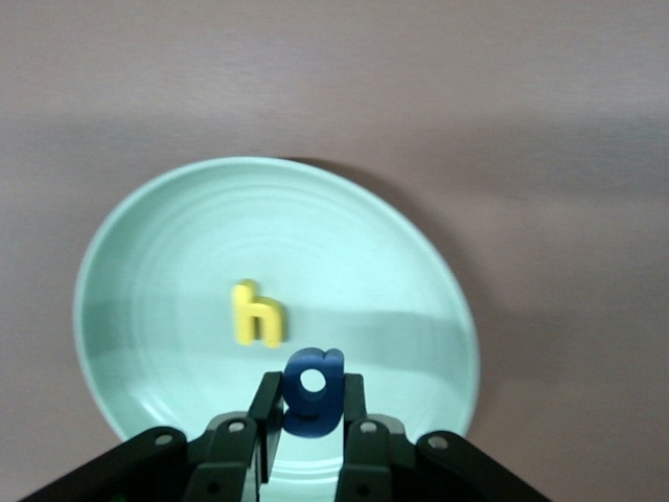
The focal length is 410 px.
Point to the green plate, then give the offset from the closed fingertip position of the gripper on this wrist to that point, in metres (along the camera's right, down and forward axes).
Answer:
[157,260], offset (-0.084, -0.059, 0.046)

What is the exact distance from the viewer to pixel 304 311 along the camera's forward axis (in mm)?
208

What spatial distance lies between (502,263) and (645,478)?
0.460ft

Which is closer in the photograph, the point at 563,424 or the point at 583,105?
the point at 583,105

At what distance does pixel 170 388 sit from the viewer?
234 millimetres

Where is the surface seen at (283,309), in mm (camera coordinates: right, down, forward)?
(-28, 28, 210)

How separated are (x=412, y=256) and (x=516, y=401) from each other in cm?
10.0

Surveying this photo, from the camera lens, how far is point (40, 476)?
28.6cm

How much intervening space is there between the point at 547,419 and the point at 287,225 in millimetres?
166

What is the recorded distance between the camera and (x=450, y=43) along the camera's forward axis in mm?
167

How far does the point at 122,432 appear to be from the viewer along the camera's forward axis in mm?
222

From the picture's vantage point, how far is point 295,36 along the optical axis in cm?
17.6

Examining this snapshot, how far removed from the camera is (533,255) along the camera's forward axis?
7.32 inches

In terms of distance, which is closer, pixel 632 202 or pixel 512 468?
pixel 632 202

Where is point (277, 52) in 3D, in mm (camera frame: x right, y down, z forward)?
(-27, -90, 179)

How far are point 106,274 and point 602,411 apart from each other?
260 millimetres

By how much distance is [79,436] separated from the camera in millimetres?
269

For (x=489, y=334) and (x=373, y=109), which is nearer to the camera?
(x=373, y=109)
